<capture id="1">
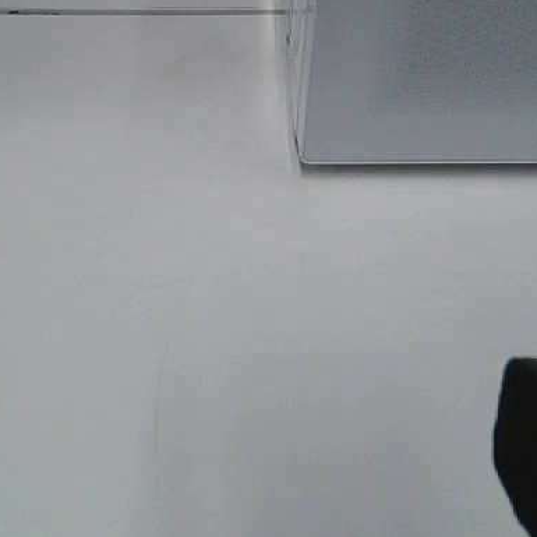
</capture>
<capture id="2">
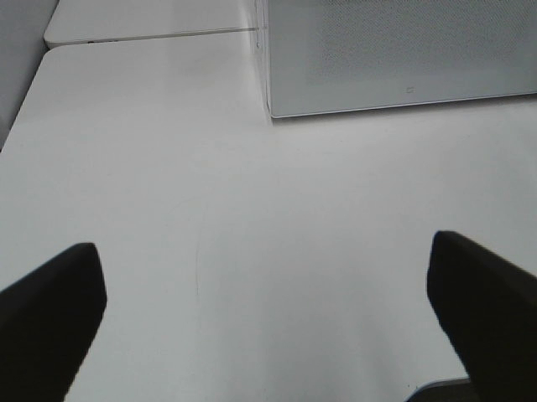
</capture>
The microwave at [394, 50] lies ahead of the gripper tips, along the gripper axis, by 380 mm.
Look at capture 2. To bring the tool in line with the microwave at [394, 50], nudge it right.
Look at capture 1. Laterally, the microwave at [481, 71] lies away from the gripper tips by 175 mm right.
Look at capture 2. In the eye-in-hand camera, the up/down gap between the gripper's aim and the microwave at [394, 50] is 46 mm up.
